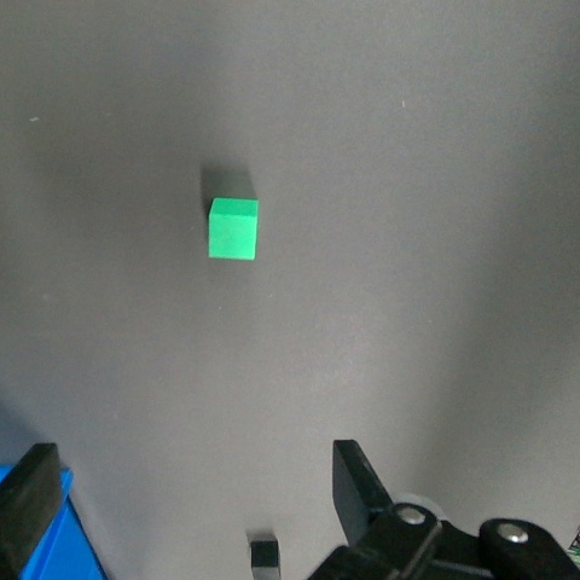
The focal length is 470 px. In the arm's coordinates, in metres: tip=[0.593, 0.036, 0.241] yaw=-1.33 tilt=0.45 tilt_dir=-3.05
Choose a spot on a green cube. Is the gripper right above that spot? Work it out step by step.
Green cube: at (232, 224)
Where the gripper would land: (233, 232)
Gap right in the picture ~ -0.001 m
Gap up in the picture ~ 0.006 m
Picture right, in the arm's axes = (cos(yaw), sin(yaw)) = (cos(-1.33), sin(-1.33)) = (0.238, -0.971)
Picture up, in the arm's axes = (-sin(yaw), cos(yaw)) = (0.971, 0.238)
Move = gap right * picture right + gap up * picture up = -0.001 * (0.238, -0.971) + 0.006 * (0.971, 0.238) = (0.006, 0.002) m
New position = tip + move = (0.593, 0.036) + (0.006, 0.002) = (0.599, 0.038) m
Length of the move = sqrt(0.006**2 + 0.002**2) = 0.006 m
Lined up (within 0.02 m)? 0.006 < 0.02, so yes
